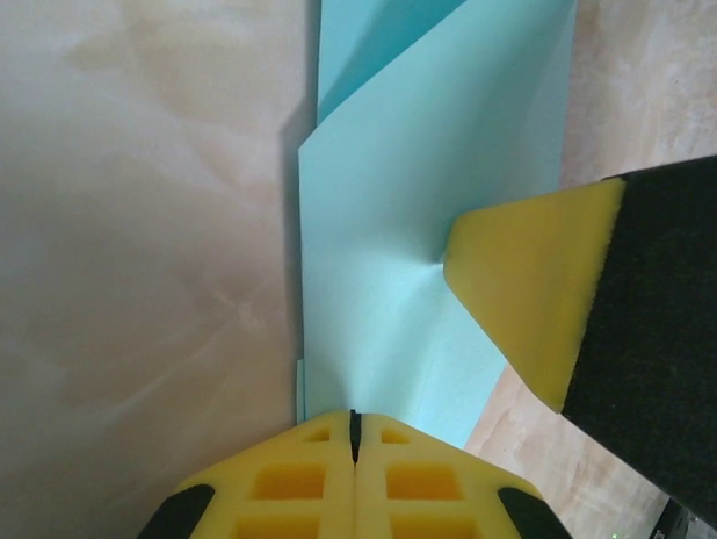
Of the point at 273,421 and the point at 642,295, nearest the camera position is the point at 642,295.
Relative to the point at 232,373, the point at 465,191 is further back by 3.3 centimeters.
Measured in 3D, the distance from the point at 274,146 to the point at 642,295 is 5.7 centimeters.
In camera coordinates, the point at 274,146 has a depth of 7.4 centimeters.
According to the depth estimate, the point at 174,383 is 6.9 centimeters from the camera.
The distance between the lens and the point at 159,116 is 6.1 centimeters.
